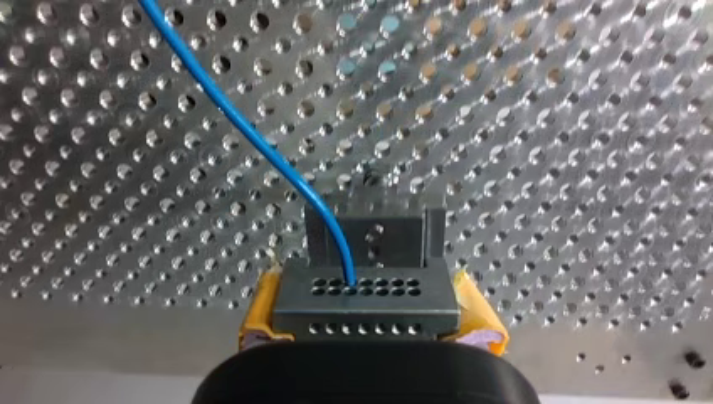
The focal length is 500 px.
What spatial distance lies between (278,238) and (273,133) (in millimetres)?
68

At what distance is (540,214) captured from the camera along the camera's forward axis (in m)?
0.284

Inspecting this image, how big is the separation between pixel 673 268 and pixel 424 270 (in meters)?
0.236

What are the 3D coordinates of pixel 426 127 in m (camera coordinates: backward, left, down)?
(-0.261, -0.035, -0.046)

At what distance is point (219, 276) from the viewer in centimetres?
31.7

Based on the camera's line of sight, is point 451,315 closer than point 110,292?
Yes

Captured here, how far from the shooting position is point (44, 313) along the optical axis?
13.35 inches

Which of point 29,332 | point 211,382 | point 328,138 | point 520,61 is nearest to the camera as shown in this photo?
point 211,382

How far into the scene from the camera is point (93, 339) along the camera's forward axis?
0.349 m

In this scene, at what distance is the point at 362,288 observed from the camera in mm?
131

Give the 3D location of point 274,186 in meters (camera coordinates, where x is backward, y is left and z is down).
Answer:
(-0.282, 0.047, -0.017)

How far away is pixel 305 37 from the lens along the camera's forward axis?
24.1cm

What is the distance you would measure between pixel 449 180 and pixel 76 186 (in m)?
0.211

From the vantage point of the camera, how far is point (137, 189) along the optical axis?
0.942 ft

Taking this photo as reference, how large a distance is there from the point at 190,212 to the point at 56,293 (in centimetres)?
11.7

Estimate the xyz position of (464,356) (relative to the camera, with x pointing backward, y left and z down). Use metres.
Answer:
(-0.091, -0.019, 0.025)

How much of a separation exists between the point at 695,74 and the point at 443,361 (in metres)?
0.230

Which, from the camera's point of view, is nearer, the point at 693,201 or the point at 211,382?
the point at 211,382

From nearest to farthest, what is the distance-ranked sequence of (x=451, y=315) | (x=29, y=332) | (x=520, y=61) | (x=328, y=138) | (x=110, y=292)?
(x=451, y=315) → (x=520, y=61) → (x=328, y=138) → (x=110, y=292) → (x=29, y=332)

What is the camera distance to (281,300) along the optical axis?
12.7 centimetres

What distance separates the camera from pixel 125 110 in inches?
10.36

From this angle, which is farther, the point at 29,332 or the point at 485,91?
the point at 29,332

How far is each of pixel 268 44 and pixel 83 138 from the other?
117mm
